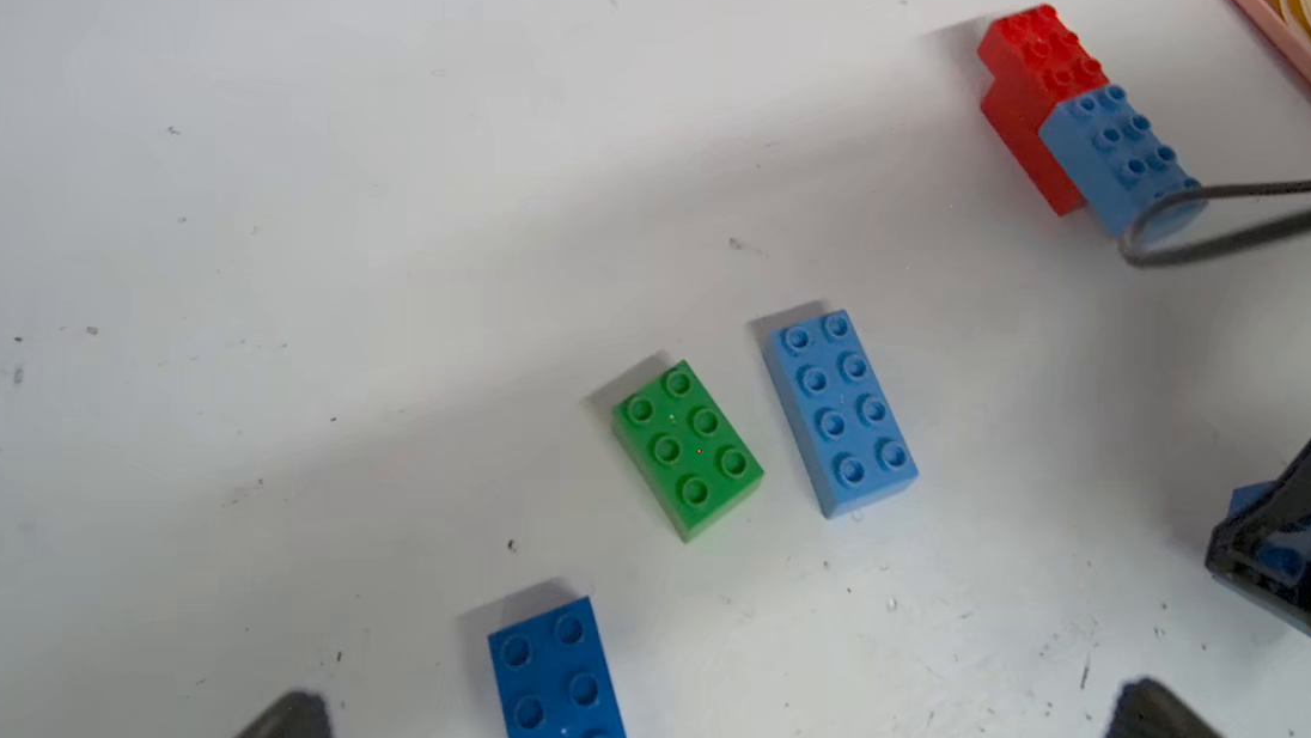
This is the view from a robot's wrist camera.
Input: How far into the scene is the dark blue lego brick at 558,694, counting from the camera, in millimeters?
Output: About 235 mm
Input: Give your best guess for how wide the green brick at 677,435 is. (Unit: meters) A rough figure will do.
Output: About 0.03 m
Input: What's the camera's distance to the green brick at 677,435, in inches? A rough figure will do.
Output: About 11 in
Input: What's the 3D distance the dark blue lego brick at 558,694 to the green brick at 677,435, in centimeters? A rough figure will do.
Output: About 8 cm
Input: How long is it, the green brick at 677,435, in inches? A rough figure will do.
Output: About 2 in
